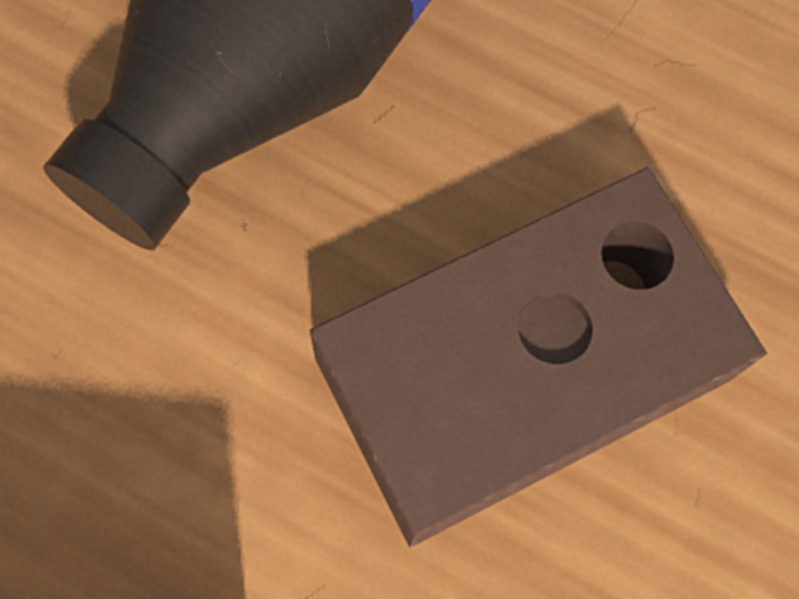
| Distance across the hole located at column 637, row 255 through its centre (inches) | 0.6in |
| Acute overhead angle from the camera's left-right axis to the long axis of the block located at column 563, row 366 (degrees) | 27 deg |
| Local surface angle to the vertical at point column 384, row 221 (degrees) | 90 deg |
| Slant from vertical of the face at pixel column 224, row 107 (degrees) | 37 deg |
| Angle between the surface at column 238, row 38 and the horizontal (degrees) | 35 deg |
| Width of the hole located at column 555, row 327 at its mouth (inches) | 0.6in |
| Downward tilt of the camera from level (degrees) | 73 deg |
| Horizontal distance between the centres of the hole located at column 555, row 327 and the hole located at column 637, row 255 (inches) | 1.0in |
